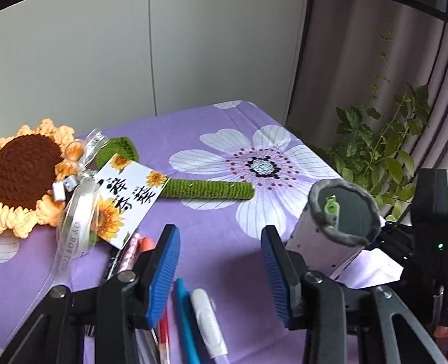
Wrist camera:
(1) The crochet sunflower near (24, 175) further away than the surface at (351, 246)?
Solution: Yes
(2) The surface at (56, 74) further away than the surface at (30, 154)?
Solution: Yes
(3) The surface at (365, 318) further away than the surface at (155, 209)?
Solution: No
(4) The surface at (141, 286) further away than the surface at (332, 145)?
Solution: No
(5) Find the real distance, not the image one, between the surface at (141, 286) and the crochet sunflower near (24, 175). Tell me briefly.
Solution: Approximately 271 millimeters.
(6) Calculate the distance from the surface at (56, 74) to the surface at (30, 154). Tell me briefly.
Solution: About 343 millimeters.
